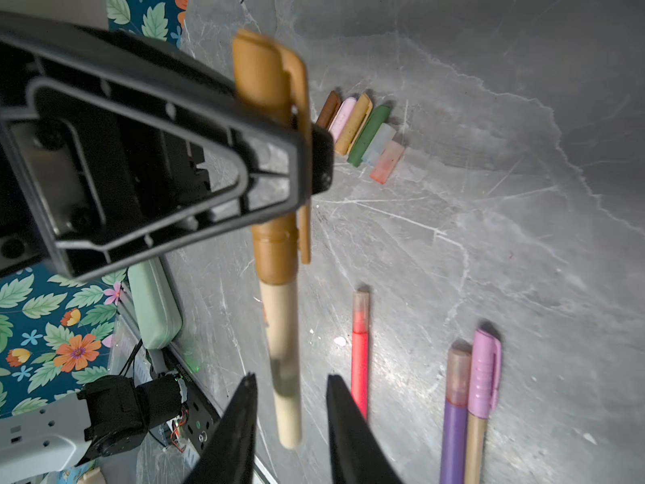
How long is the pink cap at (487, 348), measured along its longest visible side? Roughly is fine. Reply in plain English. It comes to about 6 centimetres.
